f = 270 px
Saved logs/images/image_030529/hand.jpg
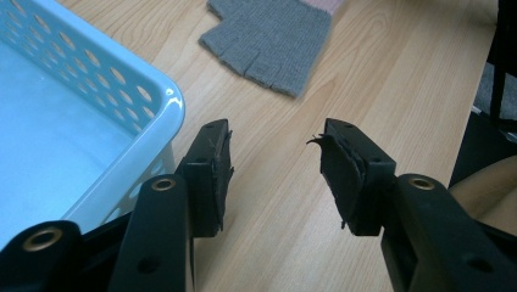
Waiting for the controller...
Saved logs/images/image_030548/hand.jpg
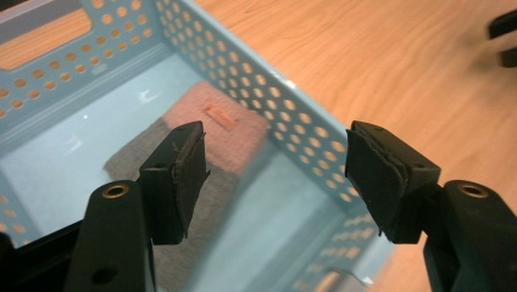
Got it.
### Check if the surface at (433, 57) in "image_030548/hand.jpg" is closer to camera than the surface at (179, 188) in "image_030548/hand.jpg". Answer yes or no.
No.

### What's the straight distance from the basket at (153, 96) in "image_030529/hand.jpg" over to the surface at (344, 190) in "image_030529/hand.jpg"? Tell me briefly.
85 mm

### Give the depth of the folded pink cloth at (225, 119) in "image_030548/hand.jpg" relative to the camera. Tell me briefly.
212 mm.

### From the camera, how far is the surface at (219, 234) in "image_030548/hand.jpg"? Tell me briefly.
Approximately 216 mm.

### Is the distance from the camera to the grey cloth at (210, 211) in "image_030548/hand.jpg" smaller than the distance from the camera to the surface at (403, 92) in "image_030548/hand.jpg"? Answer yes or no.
Yes.

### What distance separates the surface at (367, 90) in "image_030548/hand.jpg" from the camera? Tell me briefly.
Estimated at 291 mm.

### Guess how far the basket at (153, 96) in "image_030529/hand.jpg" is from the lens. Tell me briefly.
About 112 mm.

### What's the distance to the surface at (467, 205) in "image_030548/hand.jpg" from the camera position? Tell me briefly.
Depth: 62 mm.

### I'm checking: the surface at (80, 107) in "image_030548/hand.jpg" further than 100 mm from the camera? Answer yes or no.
Yes.

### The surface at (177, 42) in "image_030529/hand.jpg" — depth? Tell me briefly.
Roughly 218 mm from the viewpoint.

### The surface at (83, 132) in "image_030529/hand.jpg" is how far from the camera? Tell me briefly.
Roughly 172 mm from the viewpoint.

